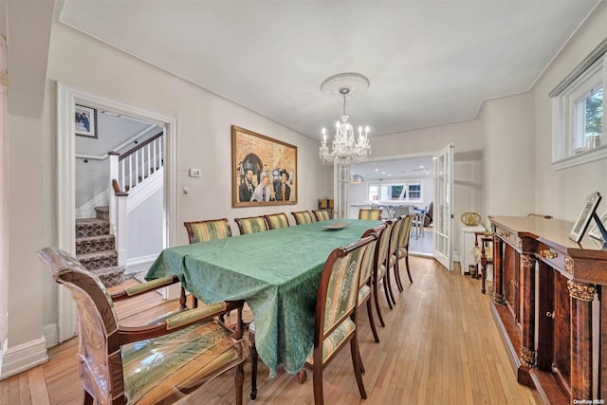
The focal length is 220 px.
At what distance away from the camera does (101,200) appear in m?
4.01

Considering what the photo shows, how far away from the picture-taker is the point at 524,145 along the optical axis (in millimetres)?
3031

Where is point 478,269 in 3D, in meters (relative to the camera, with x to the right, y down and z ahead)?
(2.57, 0.99, 3.28)

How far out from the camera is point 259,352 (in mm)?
1044

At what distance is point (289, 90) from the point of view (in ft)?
9.66

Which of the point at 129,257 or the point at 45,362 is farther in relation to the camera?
the point at 129,257

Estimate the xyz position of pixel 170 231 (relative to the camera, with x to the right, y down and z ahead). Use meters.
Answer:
(-1.54, 0.34, 2.58)

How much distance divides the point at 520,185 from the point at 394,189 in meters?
9.01

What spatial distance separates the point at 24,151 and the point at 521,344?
3695mm

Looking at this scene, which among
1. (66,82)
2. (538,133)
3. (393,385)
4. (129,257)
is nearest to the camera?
(393,385)

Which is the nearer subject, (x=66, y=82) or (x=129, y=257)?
(x=66, y=82)

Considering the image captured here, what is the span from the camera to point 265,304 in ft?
3.59

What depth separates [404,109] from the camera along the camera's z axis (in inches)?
140

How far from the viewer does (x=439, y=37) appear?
1.94 meters

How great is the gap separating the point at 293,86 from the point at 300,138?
1992 millimetres

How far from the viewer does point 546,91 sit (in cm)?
257

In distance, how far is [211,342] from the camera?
1.12 meters

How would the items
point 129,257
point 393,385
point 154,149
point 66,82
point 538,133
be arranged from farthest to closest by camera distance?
point 154,149, point 129,257, point 538,133, point 66,82, point 393,385

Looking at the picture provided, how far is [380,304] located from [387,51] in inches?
105

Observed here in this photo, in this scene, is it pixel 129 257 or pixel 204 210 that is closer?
pixel 204 210

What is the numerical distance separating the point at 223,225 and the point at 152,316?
3.74 ft

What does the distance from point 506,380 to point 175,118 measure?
3697 mm

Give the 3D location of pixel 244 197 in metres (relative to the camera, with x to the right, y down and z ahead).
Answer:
(-0.92, -0.07, 3.46)
